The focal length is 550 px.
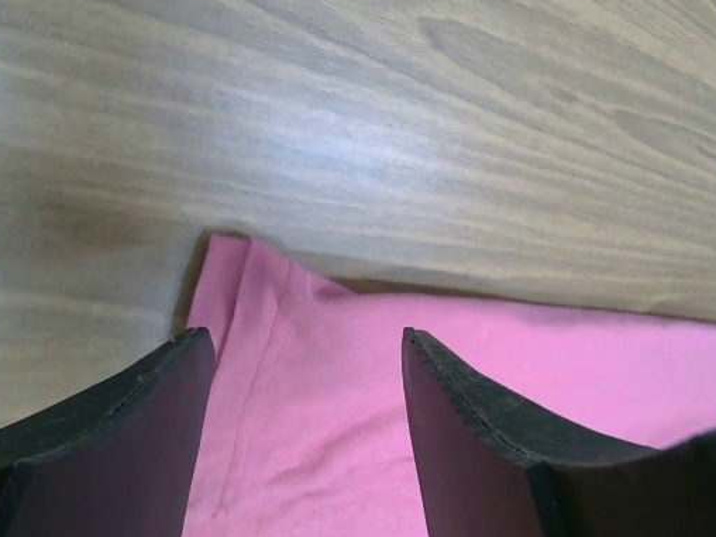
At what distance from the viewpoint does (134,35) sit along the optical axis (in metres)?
0.15

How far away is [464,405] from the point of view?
9.1 centimetres

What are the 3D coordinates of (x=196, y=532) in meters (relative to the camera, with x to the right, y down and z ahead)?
(-0.065, 0.106, 0.216)

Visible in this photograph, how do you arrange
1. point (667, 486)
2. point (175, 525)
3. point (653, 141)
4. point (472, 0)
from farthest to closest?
point (653, 141), point (472, 0), point (175, 525), point (667, 486)

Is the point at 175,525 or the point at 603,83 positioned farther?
the point at 603,83

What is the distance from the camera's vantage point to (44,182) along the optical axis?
15.3cm

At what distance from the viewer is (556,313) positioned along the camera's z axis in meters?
0.28

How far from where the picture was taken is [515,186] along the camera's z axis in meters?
0.24

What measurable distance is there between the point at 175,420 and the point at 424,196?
14.1 centimetres

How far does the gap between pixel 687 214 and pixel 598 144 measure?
0.09 m

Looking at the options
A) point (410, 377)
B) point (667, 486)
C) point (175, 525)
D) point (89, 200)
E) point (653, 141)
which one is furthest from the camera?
point (653, 141)

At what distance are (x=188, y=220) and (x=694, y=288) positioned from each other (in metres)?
0.31

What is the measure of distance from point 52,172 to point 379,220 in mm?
114

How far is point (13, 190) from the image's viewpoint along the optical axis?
15.0 cm

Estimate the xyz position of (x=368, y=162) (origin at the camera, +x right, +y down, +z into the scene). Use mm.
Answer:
(4, -39, 204)

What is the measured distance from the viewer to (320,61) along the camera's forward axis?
183 millimetres

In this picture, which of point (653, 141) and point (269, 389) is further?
point (653, 141)

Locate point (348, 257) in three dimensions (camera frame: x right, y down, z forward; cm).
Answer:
(-0.4, -0.4, 21.3)

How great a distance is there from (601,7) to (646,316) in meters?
0.18

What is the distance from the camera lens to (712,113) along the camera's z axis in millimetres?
294

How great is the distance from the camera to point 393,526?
10.75 inches

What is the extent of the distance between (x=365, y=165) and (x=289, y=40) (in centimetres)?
5.1

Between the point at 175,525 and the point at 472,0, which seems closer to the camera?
the point at 175,525
